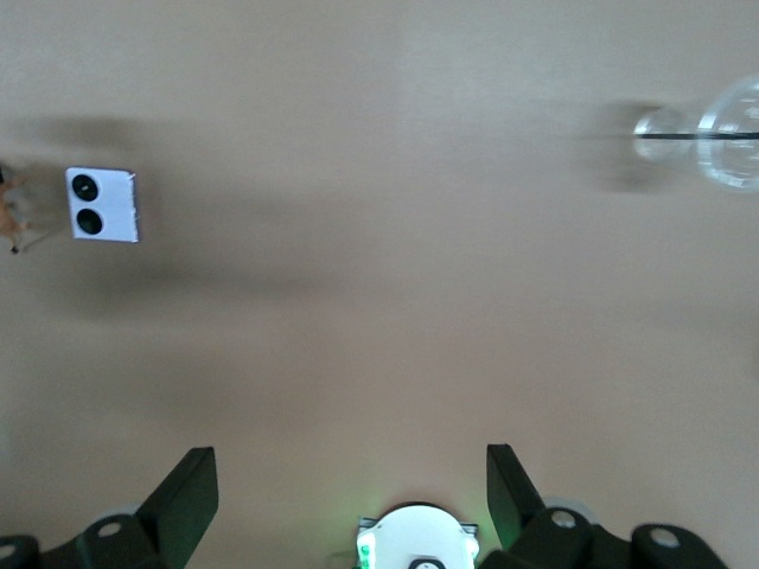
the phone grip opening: 8 centimetres
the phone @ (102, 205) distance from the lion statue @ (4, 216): 12 centimetres
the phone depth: 54 centimetres
